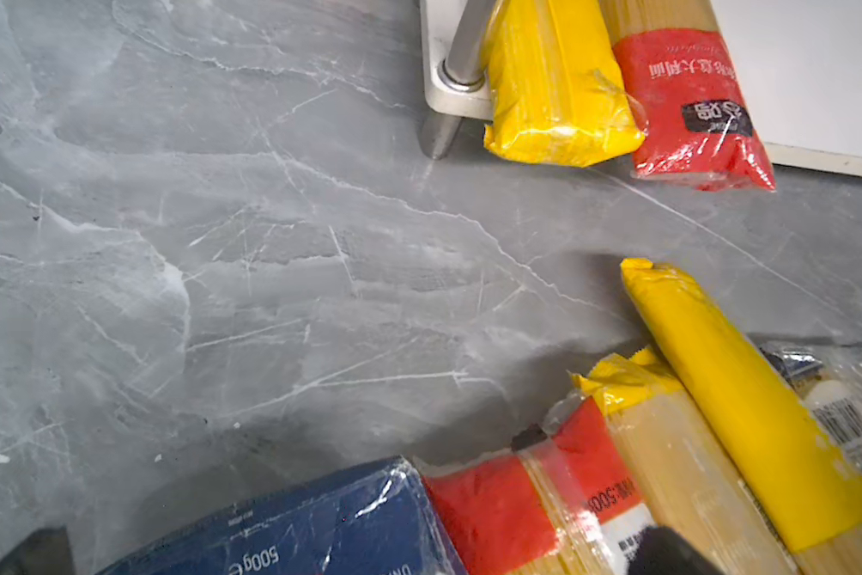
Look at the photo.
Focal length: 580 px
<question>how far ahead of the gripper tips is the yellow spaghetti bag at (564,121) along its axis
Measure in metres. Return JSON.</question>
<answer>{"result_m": 0.244}</answer>
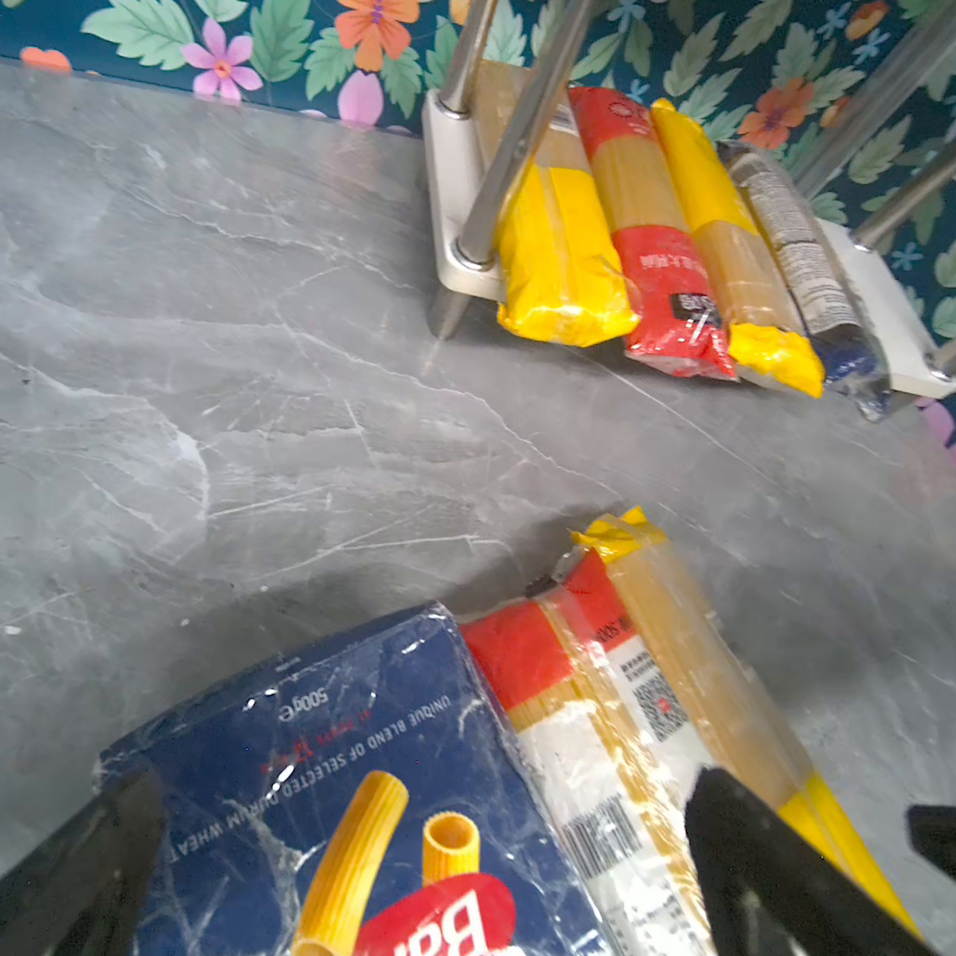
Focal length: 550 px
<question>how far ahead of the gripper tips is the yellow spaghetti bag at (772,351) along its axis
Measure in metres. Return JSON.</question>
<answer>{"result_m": 0.306}</answer>
